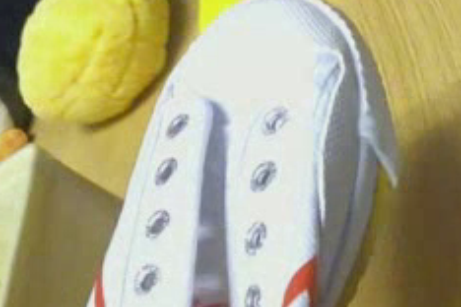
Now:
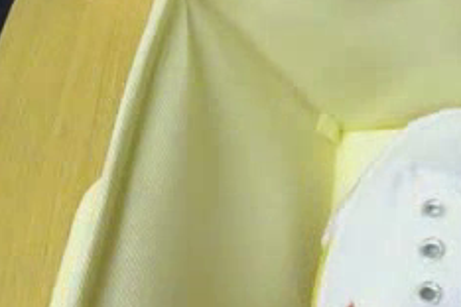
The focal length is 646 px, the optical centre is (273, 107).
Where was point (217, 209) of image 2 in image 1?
out of view
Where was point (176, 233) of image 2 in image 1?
out of view
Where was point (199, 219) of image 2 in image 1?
out of view
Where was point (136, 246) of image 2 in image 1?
out of view
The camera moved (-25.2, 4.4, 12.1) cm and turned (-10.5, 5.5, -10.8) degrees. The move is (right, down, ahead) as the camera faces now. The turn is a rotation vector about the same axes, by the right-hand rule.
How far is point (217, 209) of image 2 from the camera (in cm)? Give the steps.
Same point in image 1: out of view, so can't triangulate
Depth by eye ≈ 24.1 cm
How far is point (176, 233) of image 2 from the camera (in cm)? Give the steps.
Same point in image 1: out of view, so can't triangulate
Depth by eye ≈ 21.8 cm
